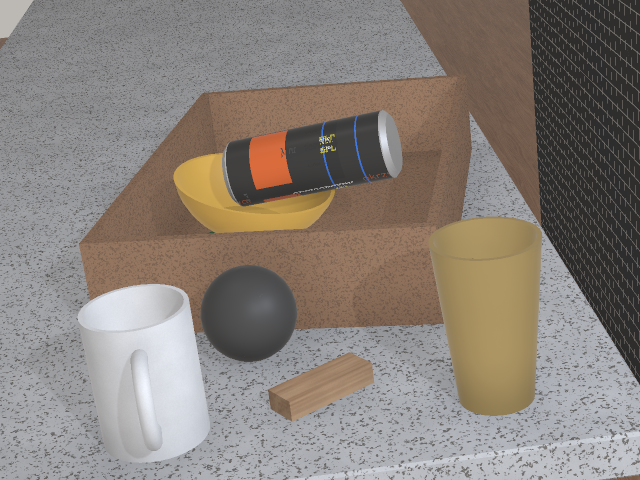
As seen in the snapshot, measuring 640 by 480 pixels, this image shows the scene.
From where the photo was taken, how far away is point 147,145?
55.33 inches

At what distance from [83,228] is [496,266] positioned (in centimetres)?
54.2

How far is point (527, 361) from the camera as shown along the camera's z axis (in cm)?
79.2

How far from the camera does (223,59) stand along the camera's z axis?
172.0cm

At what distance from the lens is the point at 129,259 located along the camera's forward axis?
94.5 cm

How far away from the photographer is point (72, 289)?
1.063m

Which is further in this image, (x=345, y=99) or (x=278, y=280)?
(x=345, y=99)

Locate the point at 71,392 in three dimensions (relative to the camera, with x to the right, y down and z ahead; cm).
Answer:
(-17.0, 10.5, 89.6)

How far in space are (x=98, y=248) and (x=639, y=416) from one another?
40.0cm

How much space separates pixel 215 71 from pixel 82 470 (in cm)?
93.8

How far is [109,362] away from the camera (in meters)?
0.776

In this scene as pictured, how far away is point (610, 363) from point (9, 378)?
417 millimetres

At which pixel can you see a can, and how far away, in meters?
[312,158], 0.996 meters

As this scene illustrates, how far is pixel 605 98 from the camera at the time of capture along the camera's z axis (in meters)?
2.148

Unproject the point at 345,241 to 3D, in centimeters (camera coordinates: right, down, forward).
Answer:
(1.8, 0.1, 91.3)

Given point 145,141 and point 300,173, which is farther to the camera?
point 145,141

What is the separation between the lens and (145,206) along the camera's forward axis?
1.076 meters

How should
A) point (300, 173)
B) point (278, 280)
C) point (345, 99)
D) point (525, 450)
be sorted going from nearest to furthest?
point (525, 450) → point (278, 280) → point (300, 173) → point (345, 99)

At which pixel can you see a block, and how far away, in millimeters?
(320, 386), 832 millimeters
